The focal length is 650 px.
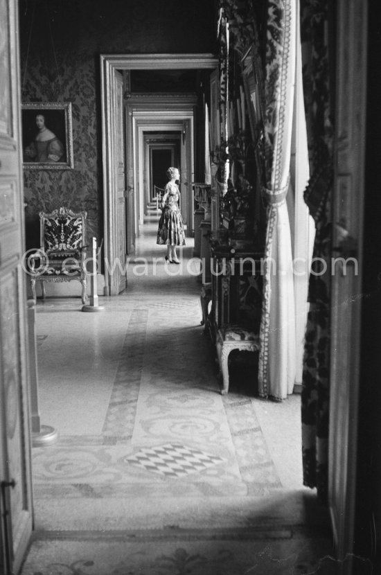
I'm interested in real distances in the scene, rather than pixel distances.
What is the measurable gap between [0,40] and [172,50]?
6.01m

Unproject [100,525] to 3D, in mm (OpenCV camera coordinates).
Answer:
(-380, 1001, 2729)

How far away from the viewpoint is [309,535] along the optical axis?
104 inches

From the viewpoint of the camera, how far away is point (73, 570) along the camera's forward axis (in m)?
2.39

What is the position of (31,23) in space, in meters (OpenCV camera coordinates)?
(-1.94, -3.21, 7.91)

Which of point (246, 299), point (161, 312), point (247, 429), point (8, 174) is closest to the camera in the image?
point (8, 174)

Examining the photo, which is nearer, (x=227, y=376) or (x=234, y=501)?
(x=234, y=501)

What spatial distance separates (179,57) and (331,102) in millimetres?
5803

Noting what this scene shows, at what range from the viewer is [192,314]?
23.8ft

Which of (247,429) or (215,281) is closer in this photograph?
(247,429)

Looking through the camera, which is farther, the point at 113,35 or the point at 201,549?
the point at 113,35

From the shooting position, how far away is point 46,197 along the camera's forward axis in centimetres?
819

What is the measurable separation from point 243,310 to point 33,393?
6.25 ft

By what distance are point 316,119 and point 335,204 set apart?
403 mm

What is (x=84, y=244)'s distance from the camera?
26.7 ft

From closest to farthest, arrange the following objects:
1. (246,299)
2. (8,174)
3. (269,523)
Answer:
1. (8,174)
2. (269,523)
3. (246,299)

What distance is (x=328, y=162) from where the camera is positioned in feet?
8.30

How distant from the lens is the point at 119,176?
8.48 meters

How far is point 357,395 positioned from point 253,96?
10.5 ft

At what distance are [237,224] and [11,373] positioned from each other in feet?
9.69

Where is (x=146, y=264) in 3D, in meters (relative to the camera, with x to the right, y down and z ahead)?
(-0.75, -0.38, 11.08)

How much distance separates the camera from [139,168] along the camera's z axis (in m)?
18.6

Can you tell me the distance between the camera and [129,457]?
11.4 feet
